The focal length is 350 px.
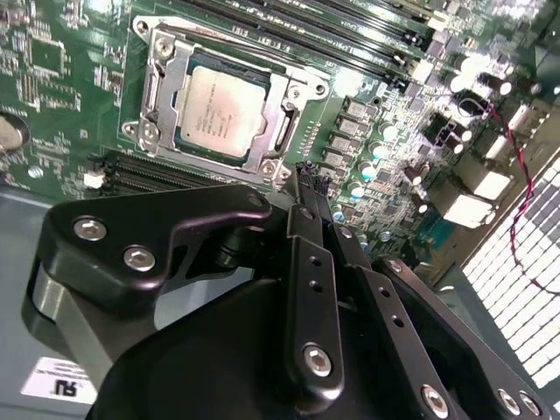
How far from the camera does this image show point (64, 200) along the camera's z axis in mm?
224

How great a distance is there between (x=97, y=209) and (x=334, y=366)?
0.061 m

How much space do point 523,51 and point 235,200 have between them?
0.175m

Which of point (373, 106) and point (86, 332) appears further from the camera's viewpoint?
point (373, 106)

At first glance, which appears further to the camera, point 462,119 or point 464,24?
point 462,119

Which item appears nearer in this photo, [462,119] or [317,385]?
[317,385]

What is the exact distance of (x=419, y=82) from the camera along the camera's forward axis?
0.603 ft

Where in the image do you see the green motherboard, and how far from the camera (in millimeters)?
[52, 79], 182 millimeters

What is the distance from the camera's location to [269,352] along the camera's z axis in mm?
71

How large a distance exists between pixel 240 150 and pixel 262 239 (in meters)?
0.097

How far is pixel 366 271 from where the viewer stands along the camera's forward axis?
0.335 feet

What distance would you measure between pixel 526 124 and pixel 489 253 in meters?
0.072

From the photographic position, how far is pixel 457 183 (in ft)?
0.668

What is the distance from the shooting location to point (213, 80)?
17.6cm

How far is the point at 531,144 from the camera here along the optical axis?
184mm

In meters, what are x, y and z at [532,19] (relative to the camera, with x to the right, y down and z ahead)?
(0.126, -0.093, 0.170)

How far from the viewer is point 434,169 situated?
21.4 cm

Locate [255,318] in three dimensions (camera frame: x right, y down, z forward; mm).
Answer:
(-5, 25, 78)
